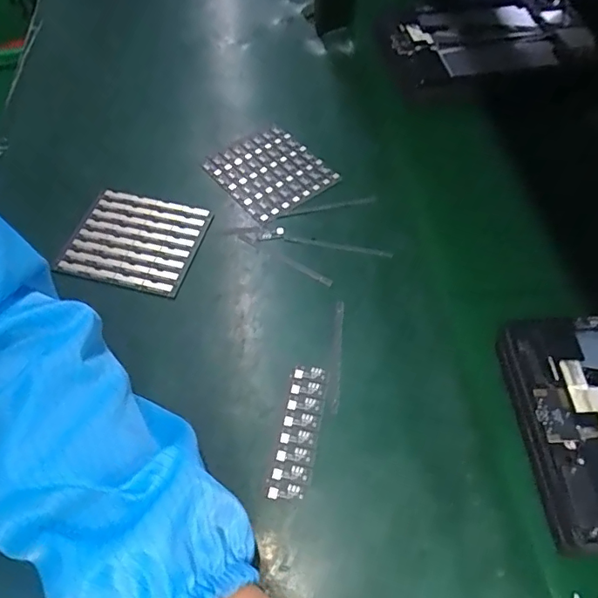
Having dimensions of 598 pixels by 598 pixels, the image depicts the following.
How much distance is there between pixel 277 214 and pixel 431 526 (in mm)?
279

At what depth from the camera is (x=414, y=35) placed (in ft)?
2.023

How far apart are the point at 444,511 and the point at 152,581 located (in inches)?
7.20

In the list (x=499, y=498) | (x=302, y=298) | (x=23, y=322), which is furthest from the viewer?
(x=302, y=298)

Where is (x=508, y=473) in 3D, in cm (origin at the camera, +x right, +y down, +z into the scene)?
(13.7, 11.4, 33.5)

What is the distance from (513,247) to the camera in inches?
32.71

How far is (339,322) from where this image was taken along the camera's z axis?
399 mm

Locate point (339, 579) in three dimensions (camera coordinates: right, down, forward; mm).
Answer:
(24, 166, 304)

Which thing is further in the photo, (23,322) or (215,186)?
(215,186)

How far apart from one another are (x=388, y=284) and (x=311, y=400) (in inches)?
5.01

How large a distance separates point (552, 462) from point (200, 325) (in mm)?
265

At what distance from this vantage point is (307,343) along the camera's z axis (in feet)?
1.284

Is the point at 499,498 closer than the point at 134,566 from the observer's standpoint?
No

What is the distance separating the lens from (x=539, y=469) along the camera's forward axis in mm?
327

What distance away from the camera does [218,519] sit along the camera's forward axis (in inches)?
10.24

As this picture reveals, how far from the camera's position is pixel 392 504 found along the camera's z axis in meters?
0.327

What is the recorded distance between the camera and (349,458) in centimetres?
34.2

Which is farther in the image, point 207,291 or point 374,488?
point 207,291

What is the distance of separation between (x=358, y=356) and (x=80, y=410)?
7.57 inches

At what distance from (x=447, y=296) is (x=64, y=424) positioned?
12.39 inches

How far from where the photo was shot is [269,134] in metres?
0.529

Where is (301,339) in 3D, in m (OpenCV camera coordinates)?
(0.002, 0.031, 0.396)

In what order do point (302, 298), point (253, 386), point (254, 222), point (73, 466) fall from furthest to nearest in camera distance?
point (254, 222) > point (302, 298) > point (253, 386) > point (73, 466)
